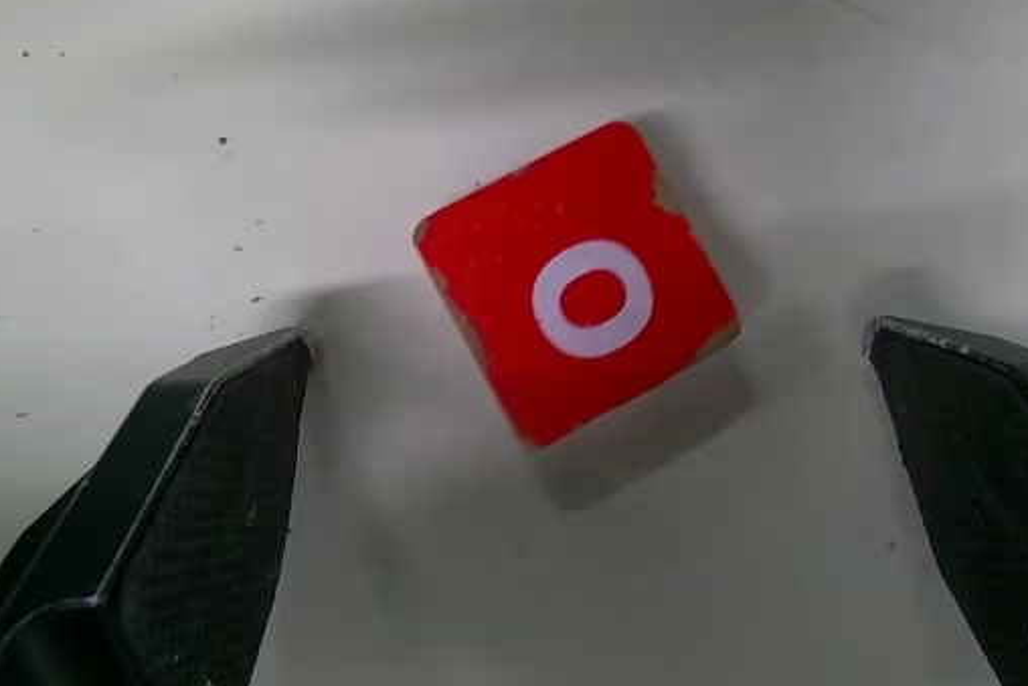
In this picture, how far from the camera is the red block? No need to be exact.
Approx. 4 inches.
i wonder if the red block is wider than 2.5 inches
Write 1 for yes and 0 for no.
0
